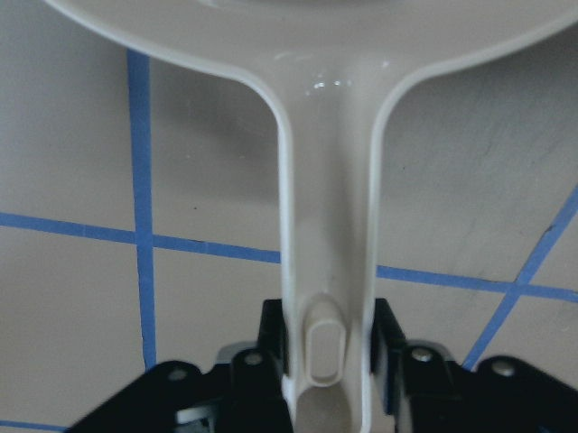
**Pixel (242, 364): less than 30cm from camera?**
Yes.

**Looking at this photo, what's the depth of pixel (366, 122) in centimeters?**
16cm.

**Can you see whether pixel (86, 158) or pixel (163, 304) is farther from the camera?**
Pixel (163, 304).

**From pixel (163, 304), how far is pixel (432, 365) in centimeters?**
22cm.

